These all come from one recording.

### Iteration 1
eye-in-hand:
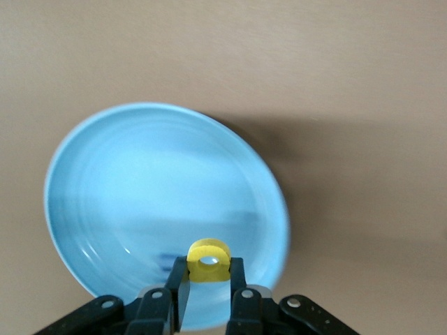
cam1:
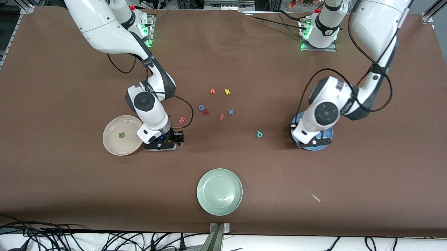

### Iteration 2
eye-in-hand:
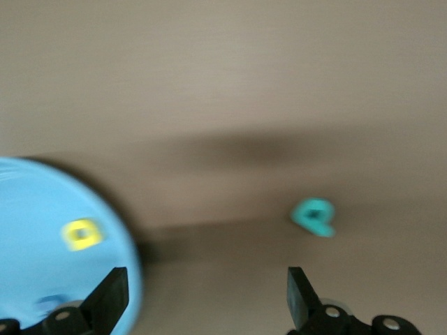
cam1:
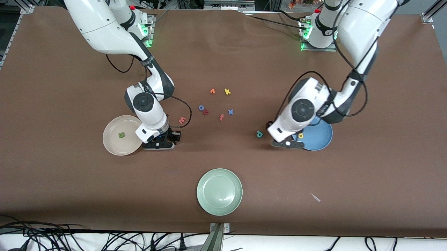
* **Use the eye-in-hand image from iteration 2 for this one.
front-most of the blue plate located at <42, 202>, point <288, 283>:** point <288, 283>
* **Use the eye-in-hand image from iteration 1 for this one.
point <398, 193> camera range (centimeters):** 20.6
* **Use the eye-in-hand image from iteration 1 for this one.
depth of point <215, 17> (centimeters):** 18.8
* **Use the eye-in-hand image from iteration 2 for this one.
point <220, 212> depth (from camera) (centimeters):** 22.7
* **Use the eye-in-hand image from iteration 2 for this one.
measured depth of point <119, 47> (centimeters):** 19.9
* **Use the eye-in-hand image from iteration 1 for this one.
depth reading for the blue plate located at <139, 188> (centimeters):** 22.6
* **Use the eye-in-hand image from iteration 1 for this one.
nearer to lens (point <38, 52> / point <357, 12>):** point <357, 12>
